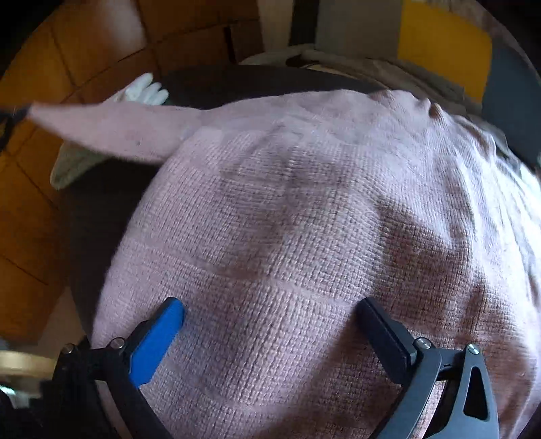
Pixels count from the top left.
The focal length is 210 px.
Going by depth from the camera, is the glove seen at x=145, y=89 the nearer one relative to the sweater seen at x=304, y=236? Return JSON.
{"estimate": false}

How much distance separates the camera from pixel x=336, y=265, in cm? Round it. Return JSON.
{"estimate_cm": 10}

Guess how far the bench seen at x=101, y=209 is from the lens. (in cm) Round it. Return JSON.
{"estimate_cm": 19}

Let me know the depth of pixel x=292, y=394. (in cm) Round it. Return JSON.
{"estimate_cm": 8}

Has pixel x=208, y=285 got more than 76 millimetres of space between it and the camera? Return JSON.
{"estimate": true}

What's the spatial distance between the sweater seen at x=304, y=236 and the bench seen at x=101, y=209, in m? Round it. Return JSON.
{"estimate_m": 0.24}

